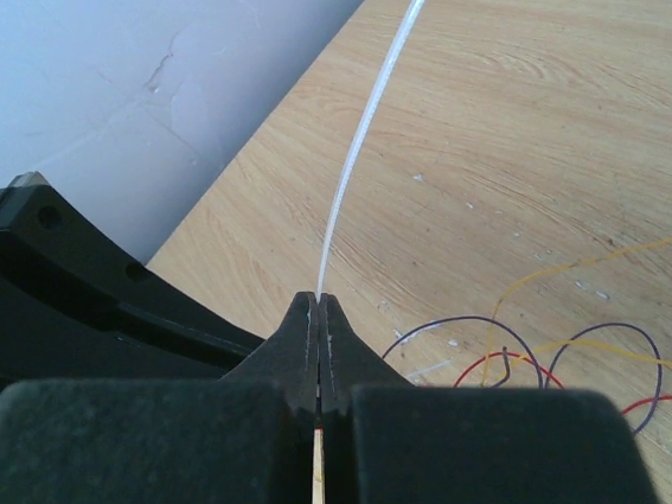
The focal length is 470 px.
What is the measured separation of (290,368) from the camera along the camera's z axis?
0.09 meters

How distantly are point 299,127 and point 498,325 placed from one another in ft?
1.23

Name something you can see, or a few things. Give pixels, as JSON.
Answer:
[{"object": "wires", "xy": [529, 351]}]

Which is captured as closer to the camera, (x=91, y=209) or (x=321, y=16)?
(x=91, y=209)

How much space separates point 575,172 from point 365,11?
0.41m

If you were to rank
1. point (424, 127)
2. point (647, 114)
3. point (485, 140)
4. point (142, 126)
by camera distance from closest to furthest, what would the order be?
point (647, 114) → point (485, 140) → point (424, 127) → point (142, 126)

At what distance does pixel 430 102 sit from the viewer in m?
0.50

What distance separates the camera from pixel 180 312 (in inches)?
6.49

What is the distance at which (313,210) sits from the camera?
523 millimetres

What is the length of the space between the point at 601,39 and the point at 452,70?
14.2 centimetres

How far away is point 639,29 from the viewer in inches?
15.71

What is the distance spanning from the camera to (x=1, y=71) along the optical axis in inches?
19.82

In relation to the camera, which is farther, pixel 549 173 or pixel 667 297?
pixel 549 173

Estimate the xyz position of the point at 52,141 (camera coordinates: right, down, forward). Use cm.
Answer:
(-35.0, -13.6, 56.7)

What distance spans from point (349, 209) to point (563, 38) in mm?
263

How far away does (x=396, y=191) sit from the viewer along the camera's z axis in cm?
46.8

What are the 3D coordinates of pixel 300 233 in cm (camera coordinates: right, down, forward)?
(-4.0, -2.1, 51.8)

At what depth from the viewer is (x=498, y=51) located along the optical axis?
47.6cm
